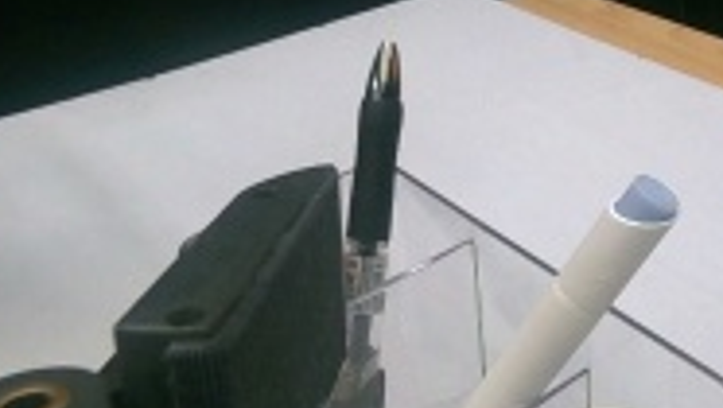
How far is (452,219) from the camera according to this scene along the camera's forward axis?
0.218 m

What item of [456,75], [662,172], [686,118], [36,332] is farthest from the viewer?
[456,75]

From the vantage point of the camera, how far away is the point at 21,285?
0.392 metres

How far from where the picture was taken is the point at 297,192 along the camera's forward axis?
0.307 feet

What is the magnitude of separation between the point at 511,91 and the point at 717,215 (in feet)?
0.549

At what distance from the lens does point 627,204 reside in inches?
6.24

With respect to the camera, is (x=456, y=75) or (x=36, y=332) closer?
(x=36, y=332)

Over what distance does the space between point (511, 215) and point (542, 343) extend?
0.217 metres

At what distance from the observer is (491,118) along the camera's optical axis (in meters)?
0.473

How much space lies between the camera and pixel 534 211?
1.284 ft

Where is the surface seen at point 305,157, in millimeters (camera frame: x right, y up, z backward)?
(-27, 25, -461)

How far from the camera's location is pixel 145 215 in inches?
16.89

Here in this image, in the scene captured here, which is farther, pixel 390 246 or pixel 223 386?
pixel 390 246

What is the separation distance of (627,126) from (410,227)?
0.256m

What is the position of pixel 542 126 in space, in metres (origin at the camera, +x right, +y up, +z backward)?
(0.100, 0.043, -0.457)

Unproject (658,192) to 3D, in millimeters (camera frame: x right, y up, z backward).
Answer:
(58, 2, -157)

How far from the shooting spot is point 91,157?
1.592ft

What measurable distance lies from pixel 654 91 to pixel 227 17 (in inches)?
26.98

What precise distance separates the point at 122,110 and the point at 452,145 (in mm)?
206

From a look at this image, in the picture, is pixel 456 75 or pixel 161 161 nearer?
pixel 161 161

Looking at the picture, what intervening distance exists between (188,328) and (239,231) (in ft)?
0.060

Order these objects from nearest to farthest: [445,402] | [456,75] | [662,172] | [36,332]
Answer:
[445,402], [36,332], [662,172], [456,75]

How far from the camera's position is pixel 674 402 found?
164mm
